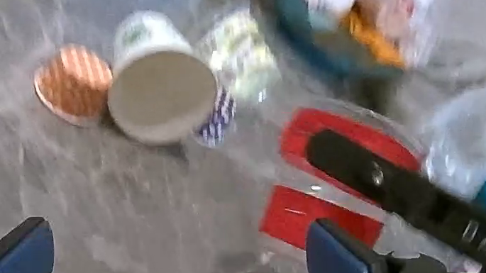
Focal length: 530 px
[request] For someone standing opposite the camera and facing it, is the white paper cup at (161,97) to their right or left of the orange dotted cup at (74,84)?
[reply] left
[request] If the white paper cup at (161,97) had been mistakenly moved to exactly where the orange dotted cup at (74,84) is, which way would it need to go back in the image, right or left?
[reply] right
